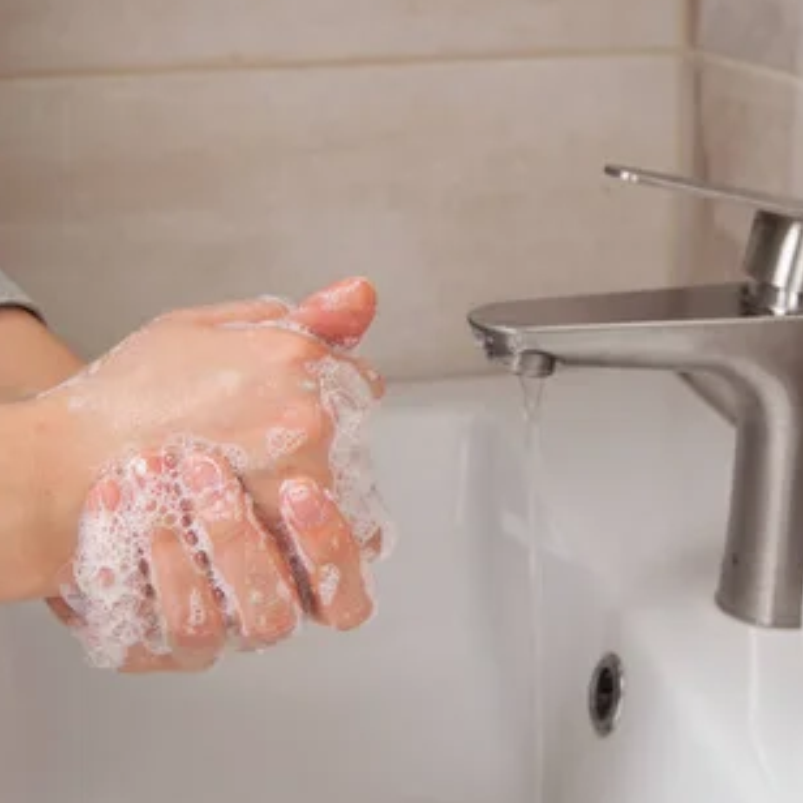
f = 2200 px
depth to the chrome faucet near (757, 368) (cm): 76
